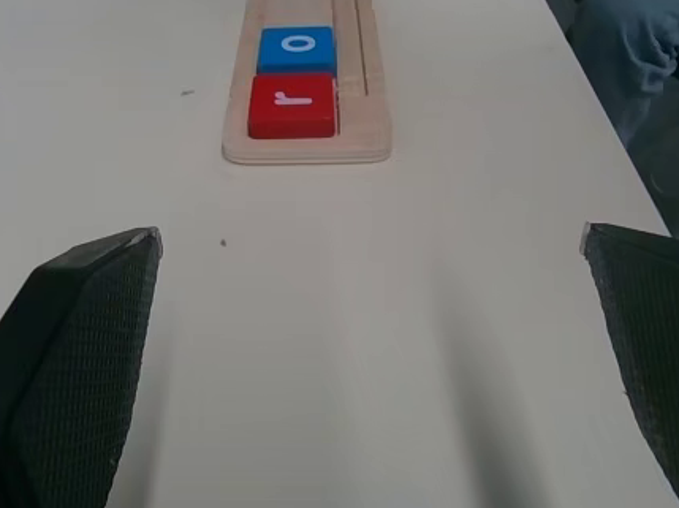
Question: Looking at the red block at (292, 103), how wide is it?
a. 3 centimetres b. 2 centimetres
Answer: a

